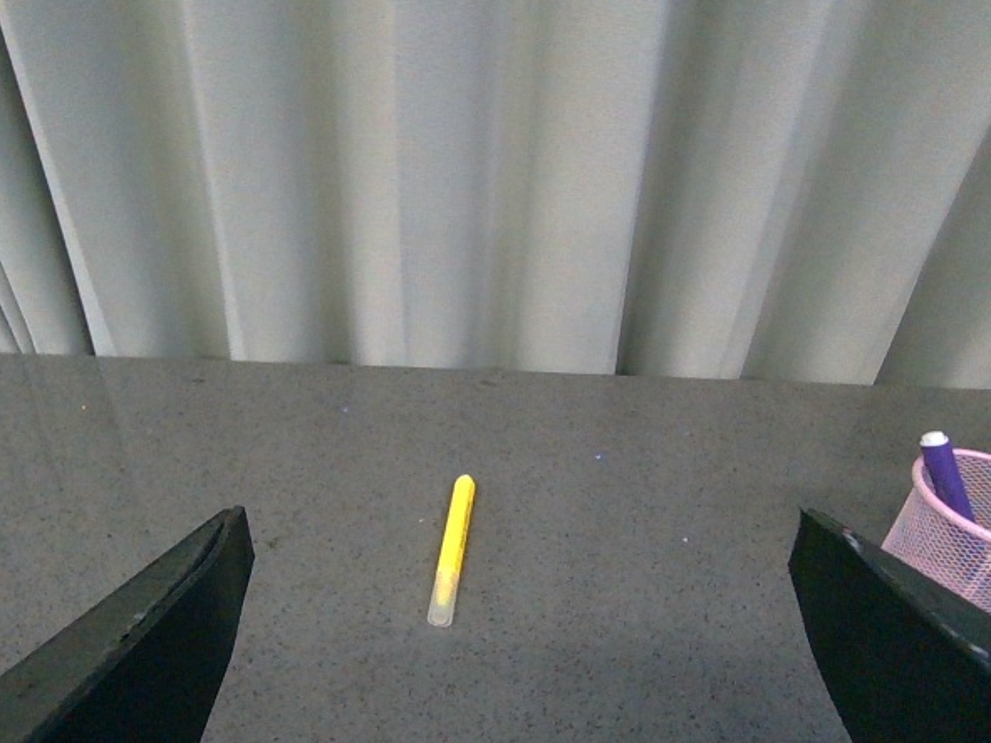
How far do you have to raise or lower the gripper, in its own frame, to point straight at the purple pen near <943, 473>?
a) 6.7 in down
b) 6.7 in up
a
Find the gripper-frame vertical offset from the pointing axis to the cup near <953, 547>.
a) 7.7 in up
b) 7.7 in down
b
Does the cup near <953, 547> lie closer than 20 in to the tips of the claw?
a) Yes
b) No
a
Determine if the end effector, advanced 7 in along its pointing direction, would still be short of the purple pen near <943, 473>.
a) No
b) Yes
b
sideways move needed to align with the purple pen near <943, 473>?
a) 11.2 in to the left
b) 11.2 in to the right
b
